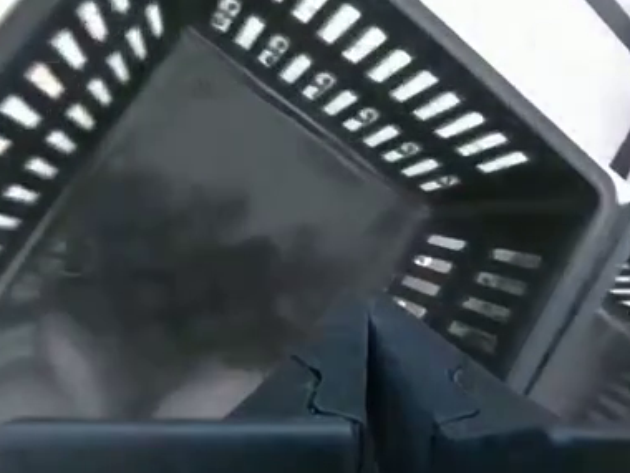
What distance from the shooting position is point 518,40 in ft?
4.292

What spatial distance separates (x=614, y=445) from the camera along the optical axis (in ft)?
0.118

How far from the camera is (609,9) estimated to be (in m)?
1.400

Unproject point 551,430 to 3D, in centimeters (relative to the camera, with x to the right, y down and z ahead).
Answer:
(1.7, 1.4, 3.9)

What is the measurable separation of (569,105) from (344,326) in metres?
1.487

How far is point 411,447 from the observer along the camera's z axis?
7.1 cm

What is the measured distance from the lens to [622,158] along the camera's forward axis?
1.435 meters

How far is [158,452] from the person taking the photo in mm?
36

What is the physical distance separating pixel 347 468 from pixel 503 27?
1.437 metres

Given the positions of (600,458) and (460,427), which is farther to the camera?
(460,427)

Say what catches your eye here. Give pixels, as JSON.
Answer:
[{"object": "black slotted basket", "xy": [176, 233]}]

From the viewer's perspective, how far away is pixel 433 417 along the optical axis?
6.3cm

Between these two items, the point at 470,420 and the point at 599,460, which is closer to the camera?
the point at 599,460

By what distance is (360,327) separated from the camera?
8.6 cm

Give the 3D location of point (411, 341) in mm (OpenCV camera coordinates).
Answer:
(15, 16, 82)
